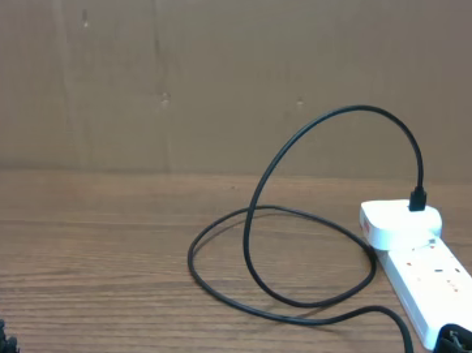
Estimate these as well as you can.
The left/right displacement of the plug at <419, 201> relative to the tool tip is 0.18 m to the right.
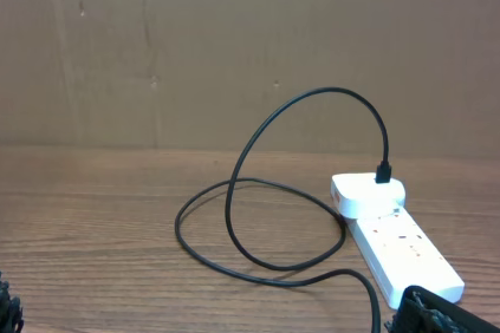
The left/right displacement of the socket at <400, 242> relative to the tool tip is 0.18 m to the right.
